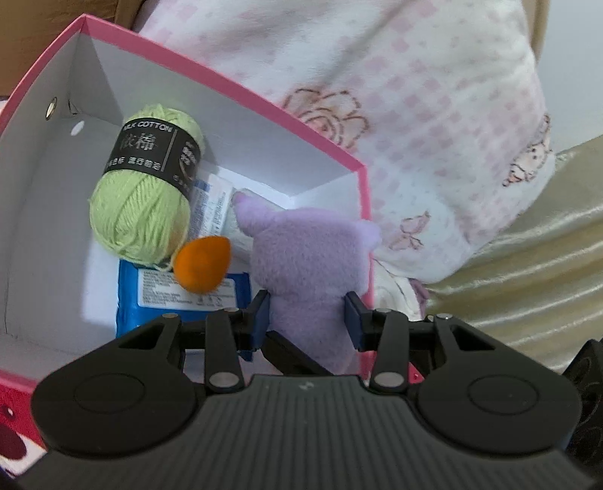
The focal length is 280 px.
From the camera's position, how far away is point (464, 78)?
214mm

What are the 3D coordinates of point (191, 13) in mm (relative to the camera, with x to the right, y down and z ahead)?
(-86, -168, 153)

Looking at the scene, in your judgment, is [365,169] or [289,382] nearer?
[289,382]

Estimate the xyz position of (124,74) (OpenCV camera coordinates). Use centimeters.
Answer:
(-12.9, -11.4, 14.7)

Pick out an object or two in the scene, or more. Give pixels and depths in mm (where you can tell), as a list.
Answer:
- pink checked pillow (415, 113): 250 mm
- green yarn ball (145, 204): 151 mm
- white packet (213, 207): 239 mm
- blue packet (177, 298): 198 mm
- beige curtain (528, 271): 618 mm
- red bear blanket (15, 434)

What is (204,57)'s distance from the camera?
179mm

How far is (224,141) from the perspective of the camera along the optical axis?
0.769ft

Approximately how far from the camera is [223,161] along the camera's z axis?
0.263 meters

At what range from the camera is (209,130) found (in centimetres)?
21.9

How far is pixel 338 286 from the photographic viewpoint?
145 mm

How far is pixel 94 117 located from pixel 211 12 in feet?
0.451

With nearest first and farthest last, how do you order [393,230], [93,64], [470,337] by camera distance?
1. [470,337]
2. [93,64]
3. [393,230]

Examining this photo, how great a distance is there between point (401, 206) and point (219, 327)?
304 mm

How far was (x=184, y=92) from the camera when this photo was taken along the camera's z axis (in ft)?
0.575

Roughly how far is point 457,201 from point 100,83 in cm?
43.4

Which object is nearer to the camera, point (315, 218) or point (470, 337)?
point (470, 337)

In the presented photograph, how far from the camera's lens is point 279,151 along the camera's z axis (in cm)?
25.1

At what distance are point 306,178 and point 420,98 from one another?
146 millimetres
